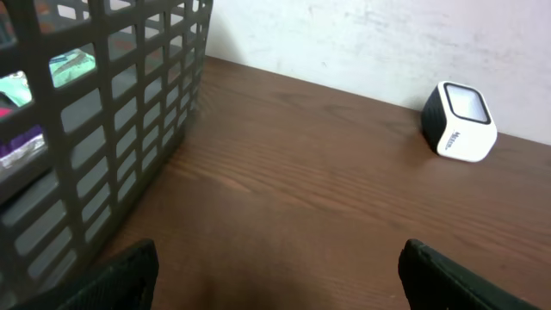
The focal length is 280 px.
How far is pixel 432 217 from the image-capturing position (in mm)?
341

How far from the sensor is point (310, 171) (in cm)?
35.7

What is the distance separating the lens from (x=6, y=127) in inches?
3.80

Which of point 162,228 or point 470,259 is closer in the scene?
point 162,228

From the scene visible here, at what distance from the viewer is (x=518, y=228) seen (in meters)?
0.359

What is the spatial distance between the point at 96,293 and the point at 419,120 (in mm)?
595

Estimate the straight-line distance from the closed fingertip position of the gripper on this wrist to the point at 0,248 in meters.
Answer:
0.109

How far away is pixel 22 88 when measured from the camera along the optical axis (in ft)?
0.855

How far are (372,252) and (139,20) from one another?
0.275 metres

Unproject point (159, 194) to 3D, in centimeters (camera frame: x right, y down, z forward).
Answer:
(-11.8, 3.9, 27.9)

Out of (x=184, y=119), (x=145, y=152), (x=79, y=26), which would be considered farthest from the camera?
(x=184, y=119)

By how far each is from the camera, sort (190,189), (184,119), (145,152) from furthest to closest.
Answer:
(184,119) → (190,189) → (145,152)

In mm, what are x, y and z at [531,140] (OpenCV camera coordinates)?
(548, -31, 598)

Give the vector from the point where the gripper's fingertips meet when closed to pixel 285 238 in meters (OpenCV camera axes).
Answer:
(0.008, 0.047, 0.177)

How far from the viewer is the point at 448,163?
1.467 feet

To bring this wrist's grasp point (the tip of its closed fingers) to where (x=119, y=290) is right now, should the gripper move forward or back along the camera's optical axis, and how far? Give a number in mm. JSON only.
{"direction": "back", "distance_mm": 20}

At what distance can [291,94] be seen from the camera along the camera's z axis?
515 millimetres

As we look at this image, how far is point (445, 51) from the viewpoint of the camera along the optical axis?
1.678 ft

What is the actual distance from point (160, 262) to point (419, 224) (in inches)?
11.03

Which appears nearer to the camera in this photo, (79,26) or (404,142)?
(79,26)

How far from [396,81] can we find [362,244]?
39.2 centimetres

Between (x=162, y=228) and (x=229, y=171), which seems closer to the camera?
(x=162, y=228)

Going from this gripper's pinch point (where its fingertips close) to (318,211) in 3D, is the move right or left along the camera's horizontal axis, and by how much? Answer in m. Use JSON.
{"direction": "right", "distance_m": 0.046}

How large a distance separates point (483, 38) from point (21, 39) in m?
0.625

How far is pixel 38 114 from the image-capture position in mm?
108

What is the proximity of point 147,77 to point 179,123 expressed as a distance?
0.118 meters

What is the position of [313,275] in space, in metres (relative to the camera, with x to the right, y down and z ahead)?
(0.032, 0.107, 0.248)
